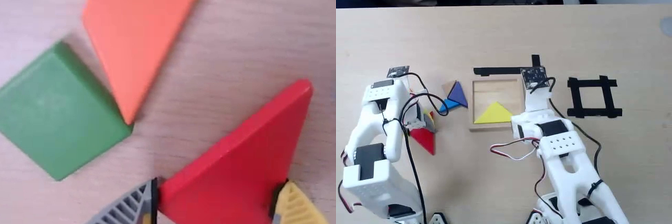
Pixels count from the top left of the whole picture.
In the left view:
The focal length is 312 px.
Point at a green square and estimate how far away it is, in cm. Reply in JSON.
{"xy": [54, 113], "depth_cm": 9.7}
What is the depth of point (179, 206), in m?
0.12
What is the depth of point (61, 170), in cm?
10.9
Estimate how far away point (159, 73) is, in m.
0.10
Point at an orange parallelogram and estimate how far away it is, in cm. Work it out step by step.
Location: (140, 29)
Edges: (83, 10), (167, 54)
Apparent size = sqrt((167 - 83)**2 + (54 - 10)**2) = 95 px
Real size ~ 2.6 cm
Distance = focal length * real size / apparent size = 312 * 2.6 / 95 = 8.5 cm
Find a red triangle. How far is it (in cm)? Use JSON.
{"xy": [235, 188], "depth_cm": 11.8}
